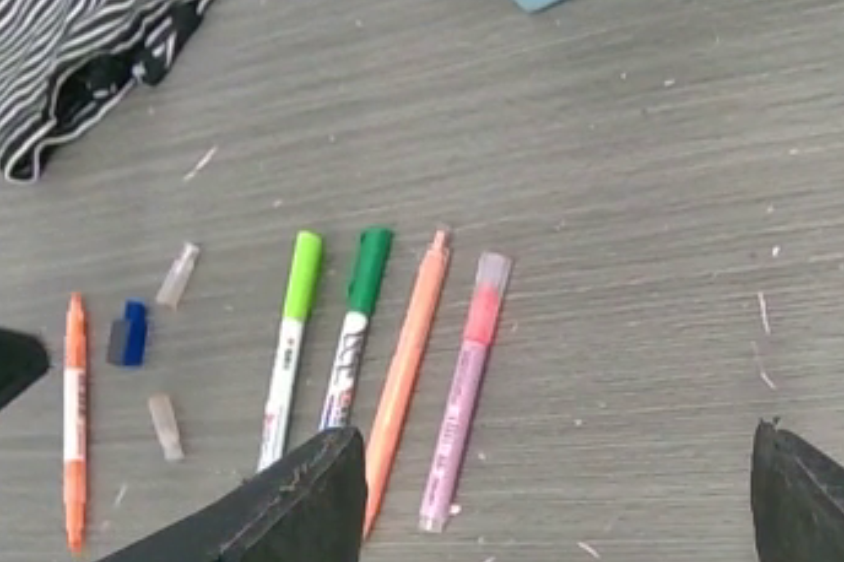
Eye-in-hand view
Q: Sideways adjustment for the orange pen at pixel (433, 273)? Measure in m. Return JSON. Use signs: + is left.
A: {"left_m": 0.055}
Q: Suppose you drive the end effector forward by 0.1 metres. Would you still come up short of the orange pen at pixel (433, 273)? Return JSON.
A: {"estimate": true}
